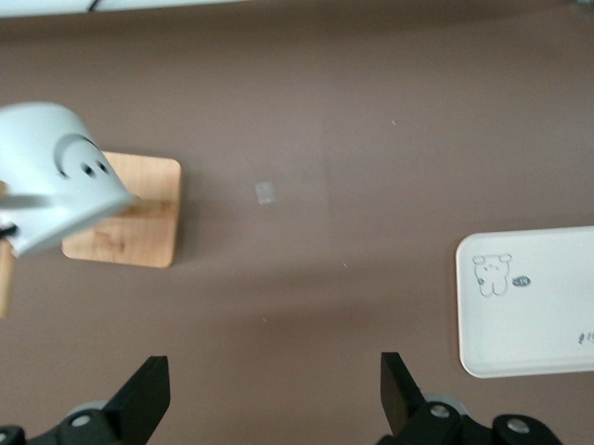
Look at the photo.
From the viewpoint of this photo, the spot at 260,228 is 536mm away.
From the viewpoint of this photo, the spot at 465,334 is 543mm away.
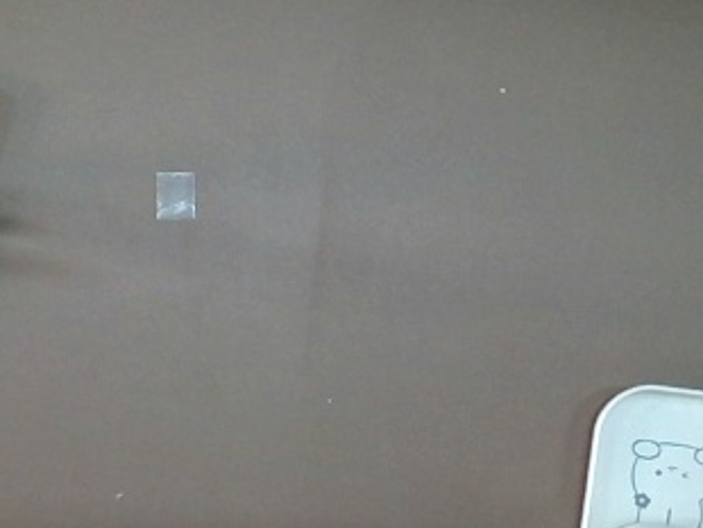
From the viewpoint of this photo, the spot at 209,504 is 537mm away.
From the viewpoint of this photo, the spot at 257,424 is 546mm away.
